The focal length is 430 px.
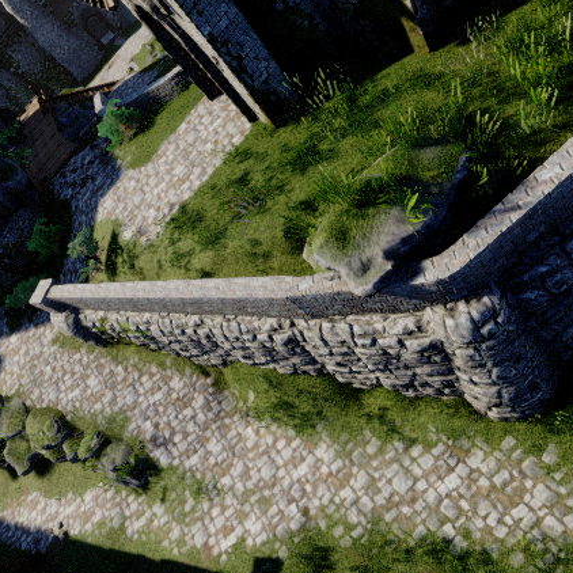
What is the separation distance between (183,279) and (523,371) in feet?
26.8

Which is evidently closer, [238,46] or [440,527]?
[440,527]

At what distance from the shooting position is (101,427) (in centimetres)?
1566

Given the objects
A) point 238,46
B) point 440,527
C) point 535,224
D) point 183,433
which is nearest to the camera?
point 535,224

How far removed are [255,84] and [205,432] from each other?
407 inches

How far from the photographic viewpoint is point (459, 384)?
9139 mm

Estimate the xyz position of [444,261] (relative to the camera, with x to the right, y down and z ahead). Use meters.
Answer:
(2.58, -0.40, 7.03)

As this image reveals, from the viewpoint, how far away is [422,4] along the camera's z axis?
8.95 metres

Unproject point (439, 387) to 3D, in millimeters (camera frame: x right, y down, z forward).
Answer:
(3375, 2235, 9447)

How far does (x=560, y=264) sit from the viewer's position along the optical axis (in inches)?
281

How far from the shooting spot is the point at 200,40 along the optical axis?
10411 mm

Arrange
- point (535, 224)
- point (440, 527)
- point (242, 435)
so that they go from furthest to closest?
point (242, 435)
point (440, 527)
point (535, 224)

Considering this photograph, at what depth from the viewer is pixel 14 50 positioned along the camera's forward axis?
164 ft

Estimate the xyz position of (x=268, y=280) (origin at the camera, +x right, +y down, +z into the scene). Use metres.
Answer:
(-0.38, -0.12, 9.30)

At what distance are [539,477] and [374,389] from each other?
3943 mm

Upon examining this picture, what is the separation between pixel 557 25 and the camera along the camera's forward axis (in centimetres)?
798

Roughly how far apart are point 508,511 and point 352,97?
982 cm

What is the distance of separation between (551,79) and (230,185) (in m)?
7.64

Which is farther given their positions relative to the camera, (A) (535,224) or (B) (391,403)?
(B) (391,403)

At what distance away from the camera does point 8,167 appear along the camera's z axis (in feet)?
68.3

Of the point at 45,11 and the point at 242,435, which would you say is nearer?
the point at 242,435

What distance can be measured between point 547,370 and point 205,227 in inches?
343

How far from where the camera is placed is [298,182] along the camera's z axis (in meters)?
10.3
